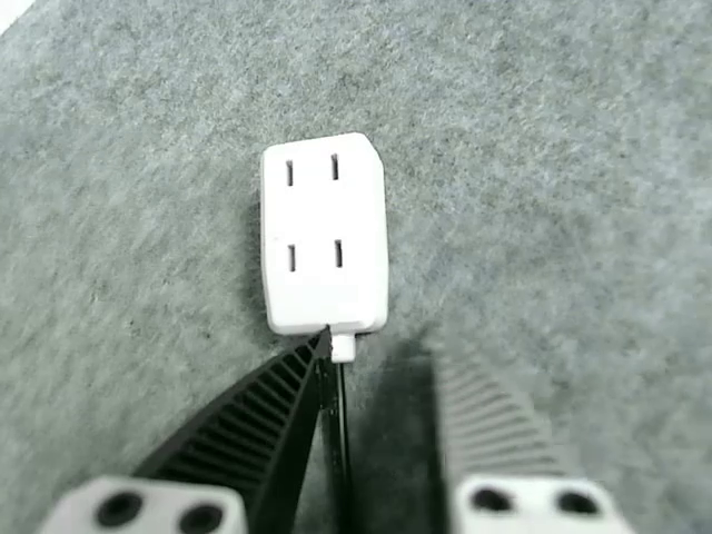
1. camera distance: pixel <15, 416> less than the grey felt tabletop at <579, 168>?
No
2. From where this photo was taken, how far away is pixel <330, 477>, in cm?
12 cm
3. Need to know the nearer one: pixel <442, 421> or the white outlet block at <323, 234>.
Pixel <442, 421>
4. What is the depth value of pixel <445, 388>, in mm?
101 mm
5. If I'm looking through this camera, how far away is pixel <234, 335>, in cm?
14 cm
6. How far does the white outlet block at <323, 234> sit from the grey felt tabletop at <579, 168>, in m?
0.07 m
